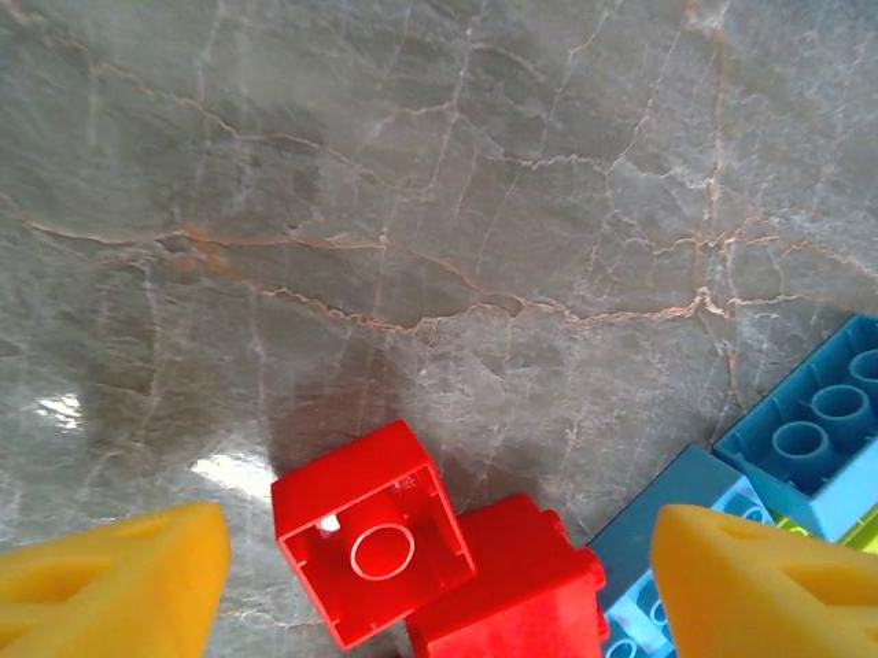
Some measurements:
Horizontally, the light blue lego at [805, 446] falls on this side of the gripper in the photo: right
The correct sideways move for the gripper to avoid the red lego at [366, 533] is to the right.
